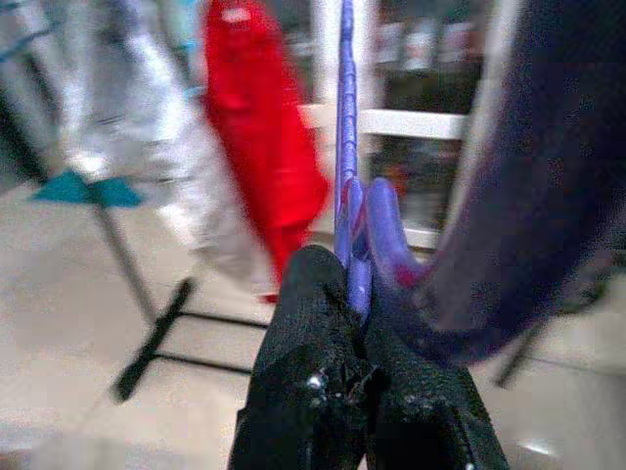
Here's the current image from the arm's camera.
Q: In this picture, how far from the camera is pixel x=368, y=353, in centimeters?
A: 6.7 centimeters
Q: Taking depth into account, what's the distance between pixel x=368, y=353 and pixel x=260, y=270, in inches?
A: 26.4 inches
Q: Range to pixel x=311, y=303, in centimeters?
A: 6.9 centimeters
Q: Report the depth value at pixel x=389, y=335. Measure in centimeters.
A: 6.9 centimeters
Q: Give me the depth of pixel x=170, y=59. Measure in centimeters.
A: 48.7 centimeters
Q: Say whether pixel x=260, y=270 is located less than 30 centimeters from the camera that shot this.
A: no
